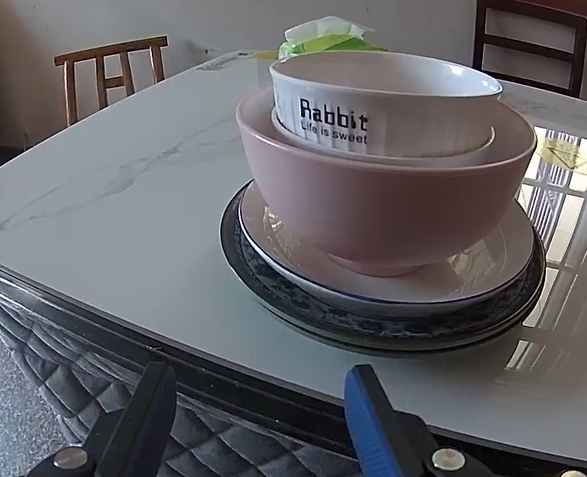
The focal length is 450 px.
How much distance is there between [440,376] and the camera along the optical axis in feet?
0.640

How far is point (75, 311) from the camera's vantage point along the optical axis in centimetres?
24.4

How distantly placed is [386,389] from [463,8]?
47.16 inches

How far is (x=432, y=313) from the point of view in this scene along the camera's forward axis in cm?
18.7

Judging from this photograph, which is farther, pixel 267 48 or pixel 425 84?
pixel 267 48

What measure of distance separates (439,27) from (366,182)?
46.48 inches

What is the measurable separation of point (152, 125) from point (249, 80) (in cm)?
20.7

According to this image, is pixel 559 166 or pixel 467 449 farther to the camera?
pixel 559 166

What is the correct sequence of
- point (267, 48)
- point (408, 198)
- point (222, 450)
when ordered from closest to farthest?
1. point (408, 198)
2. point (222, 450)
3. point (267, 48)

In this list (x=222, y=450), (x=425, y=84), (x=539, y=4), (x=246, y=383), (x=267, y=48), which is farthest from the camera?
(x=267, y=48)

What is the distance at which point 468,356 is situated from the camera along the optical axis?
0.667 feet

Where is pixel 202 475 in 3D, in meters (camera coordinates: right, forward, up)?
(-0.088, 0.394, -0.238)

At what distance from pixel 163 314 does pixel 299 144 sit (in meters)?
0.119

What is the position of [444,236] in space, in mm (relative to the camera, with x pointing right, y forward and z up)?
(62, 173, 1)

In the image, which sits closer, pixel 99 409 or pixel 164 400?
pixel 164 400

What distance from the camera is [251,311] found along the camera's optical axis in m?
0.234

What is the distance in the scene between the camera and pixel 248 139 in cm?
18.2

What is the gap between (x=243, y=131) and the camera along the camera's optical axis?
0.182m

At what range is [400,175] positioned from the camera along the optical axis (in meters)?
0.149

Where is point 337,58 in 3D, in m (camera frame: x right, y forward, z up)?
(0.026, 0.231, 0.100)

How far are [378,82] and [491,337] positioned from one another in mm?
144

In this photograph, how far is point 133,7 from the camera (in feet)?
4.460

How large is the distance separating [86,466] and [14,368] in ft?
3.962
